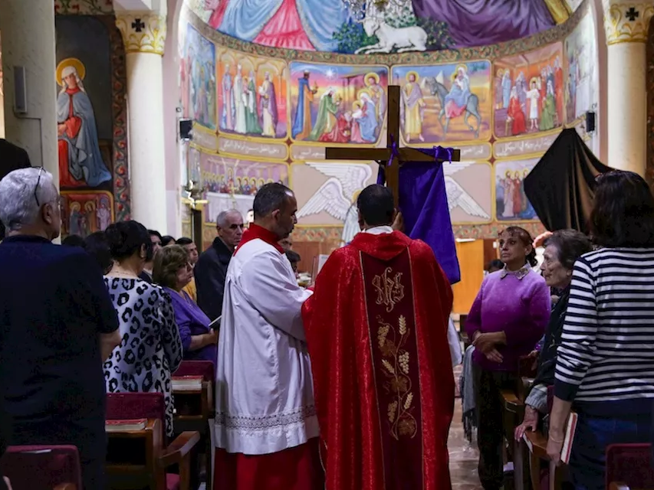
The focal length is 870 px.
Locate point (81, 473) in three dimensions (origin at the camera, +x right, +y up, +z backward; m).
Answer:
(-0.83, -0.78, -3.00)

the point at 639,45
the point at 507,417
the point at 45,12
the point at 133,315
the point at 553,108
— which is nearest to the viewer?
the point at 133,315

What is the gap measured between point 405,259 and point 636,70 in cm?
888

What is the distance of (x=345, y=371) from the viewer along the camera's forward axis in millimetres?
4225

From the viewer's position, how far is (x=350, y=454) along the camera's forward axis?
4.20 metres

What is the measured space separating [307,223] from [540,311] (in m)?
12.8

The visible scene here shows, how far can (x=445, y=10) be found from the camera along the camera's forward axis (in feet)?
58.1

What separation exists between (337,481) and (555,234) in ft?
5.20

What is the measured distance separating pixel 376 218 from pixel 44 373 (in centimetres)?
182

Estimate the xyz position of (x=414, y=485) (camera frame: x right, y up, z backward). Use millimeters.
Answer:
(436, -1204, -4305)

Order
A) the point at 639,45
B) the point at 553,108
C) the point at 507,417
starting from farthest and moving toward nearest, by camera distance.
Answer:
the point at 553,108
the point at 639,45
the point at 507,417

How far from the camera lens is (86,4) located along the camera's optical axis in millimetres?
12471

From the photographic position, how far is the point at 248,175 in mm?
16987

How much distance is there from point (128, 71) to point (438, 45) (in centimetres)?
771

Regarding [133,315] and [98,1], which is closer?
[133,315]

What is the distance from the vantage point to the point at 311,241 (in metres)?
17.7

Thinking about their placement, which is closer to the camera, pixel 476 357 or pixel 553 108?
pixel 476 357

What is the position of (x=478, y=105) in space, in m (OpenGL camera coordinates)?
(3.15, 2.90, -17.81)

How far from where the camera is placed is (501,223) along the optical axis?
56.7ft

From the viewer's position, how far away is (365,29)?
59.5 feet

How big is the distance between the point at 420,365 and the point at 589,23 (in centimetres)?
1110

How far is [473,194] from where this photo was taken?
17.6 metres

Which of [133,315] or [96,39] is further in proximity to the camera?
[96,39]
